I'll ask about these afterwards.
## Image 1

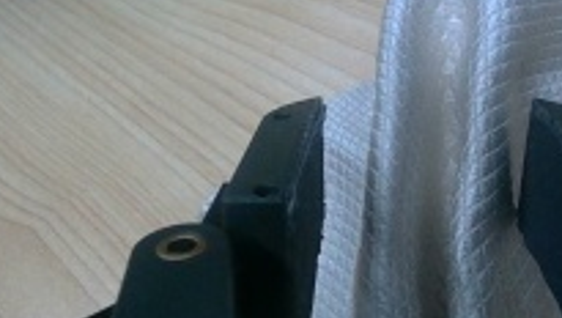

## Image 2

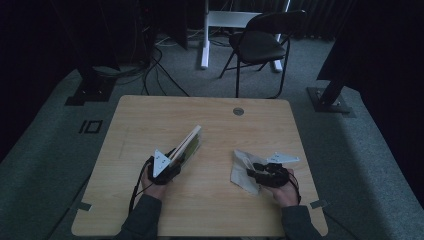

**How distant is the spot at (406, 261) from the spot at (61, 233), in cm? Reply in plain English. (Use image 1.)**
About 12.7 cm.

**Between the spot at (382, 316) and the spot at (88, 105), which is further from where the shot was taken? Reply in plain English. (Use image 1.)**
The more distant is the spot at (88, 105).

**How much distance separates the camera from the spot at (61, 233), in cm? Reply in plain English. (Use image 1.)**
Approximately 19.2 cm.

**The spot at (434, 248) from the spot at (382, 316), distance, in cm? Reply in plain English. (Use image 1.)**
Approximately 1.4 cm.

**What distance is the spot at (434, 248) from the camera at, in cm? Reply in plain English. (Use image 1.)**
Roughly 10.0 cm from the viewpoint.

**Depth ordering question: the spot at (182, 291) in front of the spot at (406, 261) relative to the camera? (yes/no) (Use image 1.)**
yes

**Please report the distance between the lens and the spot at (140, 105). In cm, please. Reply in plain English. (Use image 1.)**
It's roughly 21.2 cm from the lens.

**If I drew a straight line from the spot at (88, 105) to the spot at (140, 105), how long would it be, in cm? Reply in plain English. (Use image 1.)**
It's about 2.1 cm.

